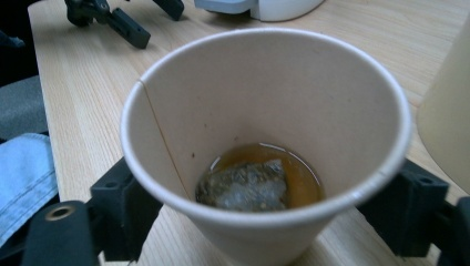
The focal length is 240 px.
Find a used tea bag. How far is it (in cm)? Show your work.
Pixel: (245, 187)
Endpoints: (197, 185), (285, 185)
Size in the image = 285 - 197 = 88 px
Actual size ≈ 3.6 cm
Distance = focal length · actual size / size in the image = 240 · 3.6 / 88 = 9.8 cm
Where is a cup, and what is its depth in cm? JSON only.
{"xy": [279, 87], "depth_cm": 10.2}
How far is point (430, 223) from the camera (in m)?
0.063
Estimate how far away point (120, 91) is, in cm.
21.4
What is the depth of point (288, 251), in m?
0.068
